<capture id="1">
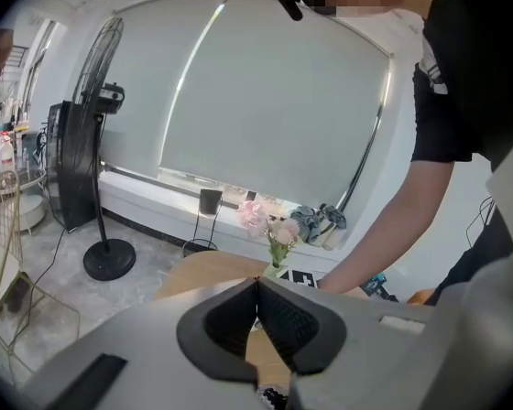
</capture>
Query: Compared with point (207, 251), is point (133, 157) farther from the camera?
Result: Yes
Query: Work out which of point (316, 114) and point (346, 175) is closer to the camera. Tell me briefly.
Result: Point (316, 114) sits closer.
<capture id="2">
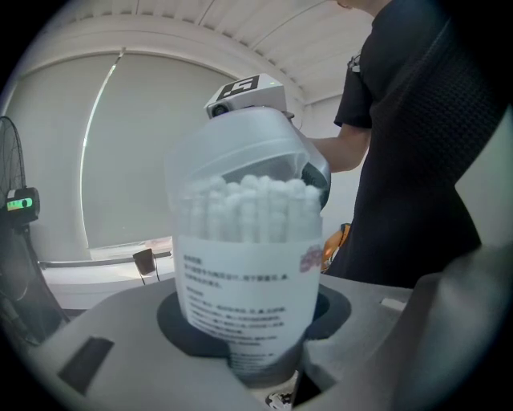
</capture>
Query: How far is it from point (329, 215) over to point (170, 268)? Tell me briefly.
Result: It's about 2.240 m.
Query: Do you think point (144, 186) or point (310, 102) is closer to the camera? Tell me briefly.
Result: Looks like point (144, 186).
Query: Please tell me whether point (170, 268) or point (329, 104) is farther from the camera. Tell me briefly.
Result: Point (329, 104) is more distant.
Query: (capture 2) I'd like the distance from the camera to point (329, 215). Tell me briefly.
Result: Point (329, 215) sits about 1.830 m away.
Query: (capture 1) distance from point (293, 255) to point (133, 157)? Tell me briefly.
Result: Somewhere around 1.787 m.
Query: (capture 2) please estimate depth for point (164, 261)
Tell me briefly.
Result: Approximately 0.946 m.
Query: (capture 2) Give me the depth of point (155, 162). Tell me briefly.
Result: Close to 0.865 m.
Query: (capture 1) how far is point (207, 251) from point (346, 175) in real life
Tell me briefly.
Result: I get 1.329 m.
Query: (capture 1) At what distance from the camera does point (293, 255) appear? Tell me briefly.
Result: 1.177 m or so.
